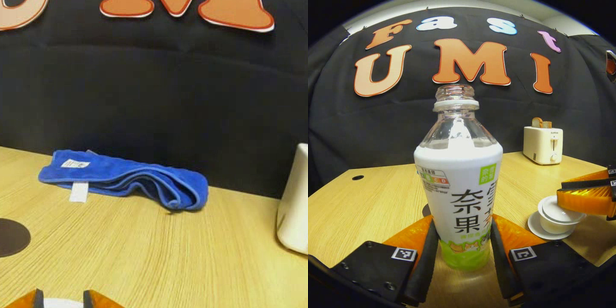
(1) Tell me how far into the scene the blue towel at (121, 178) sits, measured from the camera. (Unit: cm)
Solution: 49.4 cm
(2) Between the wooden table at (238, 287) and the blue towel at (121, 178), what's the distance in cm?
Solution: 30.1 cm
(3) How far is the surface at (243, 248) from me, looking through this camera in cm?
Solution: 35.9 cm
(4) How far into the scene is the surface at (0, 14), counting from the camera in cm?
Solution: 54.3 cm
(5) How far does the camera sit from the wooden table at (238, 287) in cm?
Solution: 26.9 cm
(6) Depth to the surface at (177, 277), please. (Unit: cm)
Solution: 28.0 cm
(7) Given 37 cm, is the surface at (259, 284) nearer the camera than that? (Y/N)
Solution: Y
